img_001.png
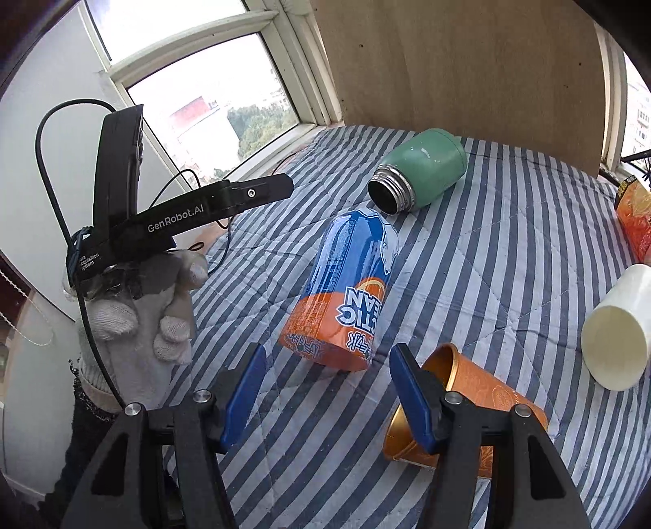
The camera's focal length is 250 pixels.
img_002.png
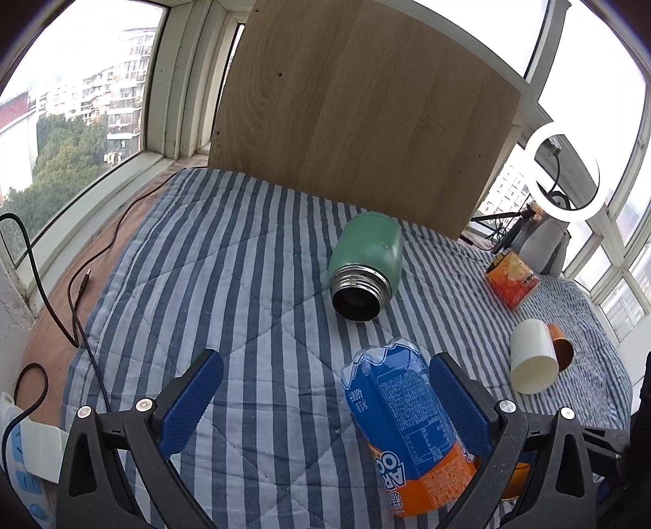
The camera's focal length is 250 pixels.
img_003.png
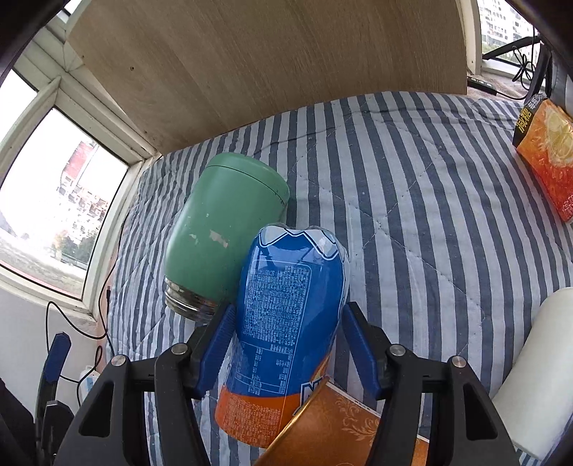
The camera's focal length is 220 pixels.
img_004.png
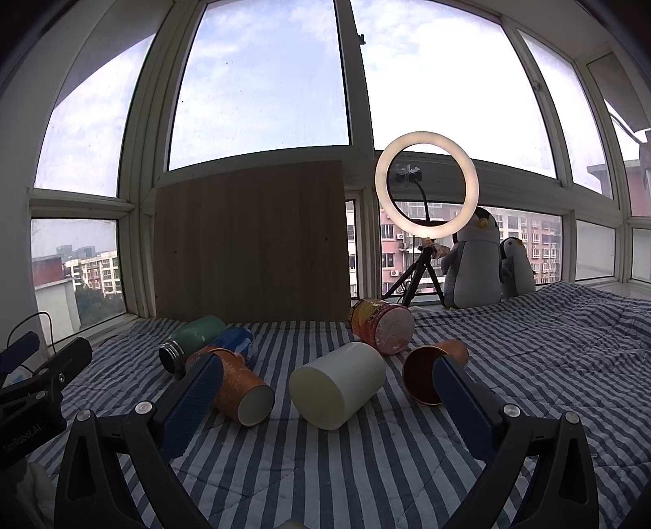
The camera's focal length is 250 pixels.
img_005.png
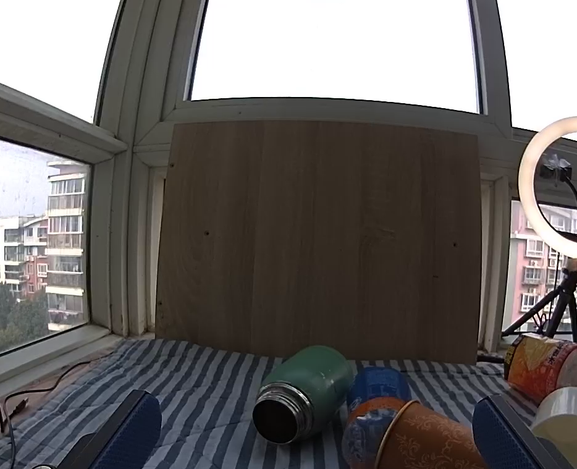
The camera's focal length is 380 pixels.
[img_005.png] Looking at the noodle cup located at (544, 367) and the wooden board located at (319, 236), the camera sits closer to the noodle cup.
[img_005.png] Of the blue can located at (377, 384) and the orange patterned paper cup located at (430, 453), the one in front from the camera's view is the orange patterned paper cup.
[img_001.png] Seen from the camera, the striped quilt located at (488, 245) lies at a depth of 210 mm.
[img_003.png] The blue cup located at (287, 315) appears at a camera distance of 99 mm.
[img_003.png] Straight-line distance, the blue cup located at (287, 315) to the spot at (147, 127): 430 mm.
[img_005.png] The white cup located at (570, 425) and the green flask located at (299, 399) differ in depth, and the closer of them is the white cup.
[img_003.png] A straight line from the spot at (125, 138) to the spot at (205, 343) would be 547 mm long.
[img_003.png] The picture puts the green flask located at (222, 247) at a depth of 135 mm.
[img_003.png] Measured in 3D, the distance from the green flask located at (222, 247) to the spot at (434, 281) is 142 mm.
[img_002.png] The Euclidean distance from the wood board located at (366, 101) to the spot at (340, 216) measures 207 mm.
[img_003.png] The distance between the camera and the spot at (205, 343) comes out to 81 mm.
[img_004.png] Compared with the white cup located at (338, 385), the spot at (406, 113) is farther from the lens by 401 mm.
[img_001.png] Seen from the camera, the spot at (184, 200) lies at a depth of 108 mm.
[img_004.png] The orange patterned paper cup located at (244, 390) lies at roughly 219 mm from the camera.
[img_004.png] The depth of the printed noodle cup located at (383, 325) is 372 mm.
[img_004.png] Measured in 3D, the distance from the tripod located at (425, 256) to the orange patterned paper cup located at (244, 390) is 515 mm.
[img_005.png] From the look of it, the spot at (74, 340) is 556 mm from the camera.
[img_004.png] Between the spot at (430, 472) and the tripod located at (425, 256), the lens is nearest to the spot at (430, 472).
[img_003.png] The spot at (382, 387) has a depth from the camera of 60 mm.
